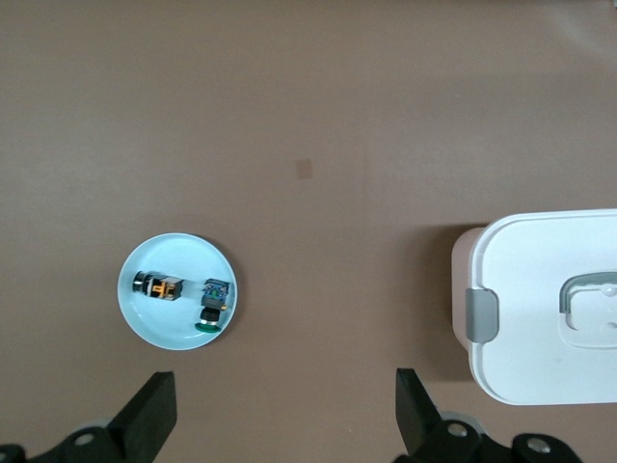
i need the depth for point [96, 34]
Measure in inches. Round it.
approx. 22in
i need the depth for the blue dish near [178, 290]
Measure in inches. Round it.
approx. 23in
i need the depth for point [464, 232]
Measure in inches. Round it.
approx. 23in
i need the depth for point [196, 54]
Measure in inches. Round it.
approx. 23in
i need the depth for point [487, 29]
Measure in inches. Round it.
approx. 23in
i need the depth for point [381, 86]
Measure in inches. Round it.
approx. 23in
